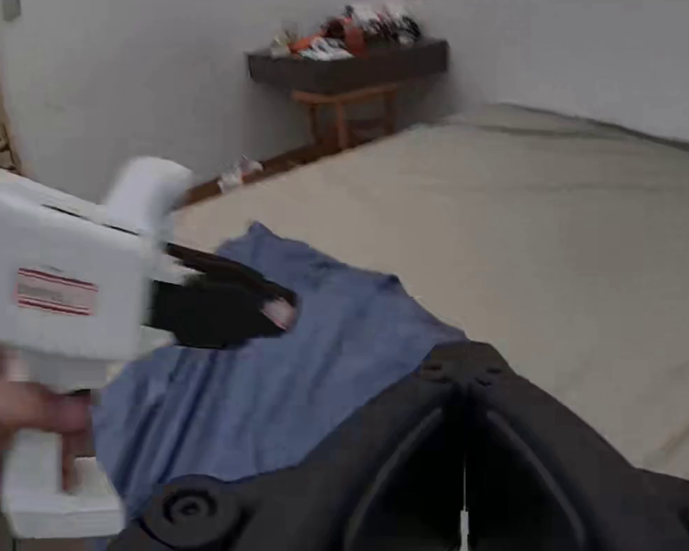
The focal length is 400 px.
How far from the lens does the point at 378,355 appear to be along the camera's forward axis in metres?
0.53

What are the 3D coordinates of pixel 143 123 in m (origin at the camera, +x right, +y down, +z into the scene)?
(-1.125, -0.722, 1.907)

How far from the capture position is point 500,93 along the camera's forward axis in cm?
136.4

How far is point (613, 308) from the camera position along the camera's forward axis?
481mm

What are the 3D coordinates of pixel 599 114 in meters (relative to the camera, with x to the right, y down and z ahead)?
(0.836, -0.520, 1.042)

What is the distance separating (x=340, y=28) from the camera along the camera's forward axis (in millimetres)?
1405

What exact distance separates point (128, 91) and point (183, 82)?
0.31m

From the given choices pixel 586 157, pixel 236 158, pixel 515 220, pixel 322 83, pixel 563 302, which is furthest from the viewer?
pixel 236 158

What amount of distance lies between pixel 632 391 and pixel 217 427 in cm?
49.6

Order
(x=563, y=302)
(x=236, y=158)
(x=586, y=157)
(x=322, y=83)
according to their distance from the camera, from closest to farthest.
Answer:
(x=563, y=302) → (x=586, y=157) → (x=322, y=83) → (x=236, y=158)

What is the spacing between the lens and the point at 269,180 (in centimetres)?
105.8

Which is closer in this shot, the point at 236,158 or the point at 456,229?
the point at 456,229

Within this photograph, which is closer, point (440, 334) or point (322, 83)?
point (440, 334)

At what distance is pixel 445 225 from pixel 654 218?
43.2 cm

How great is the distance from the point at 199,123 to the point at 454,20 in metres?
1.45

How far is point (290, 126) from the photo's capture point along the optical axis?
220.7 centimetres

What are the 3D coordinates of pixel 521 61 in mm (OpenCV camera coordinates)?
(627, -781, 1200)

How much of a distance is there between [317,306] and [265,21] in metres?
1.88

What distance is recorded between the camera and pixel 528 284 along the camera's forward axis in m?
0.57

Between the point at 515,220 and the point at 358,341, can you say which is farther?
the point at 515,220

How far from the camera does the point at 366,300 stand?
23.97 inches

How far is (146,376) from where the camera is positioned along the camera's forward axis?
0.54 m

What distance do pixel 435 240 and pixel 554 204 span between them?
27.7 cm
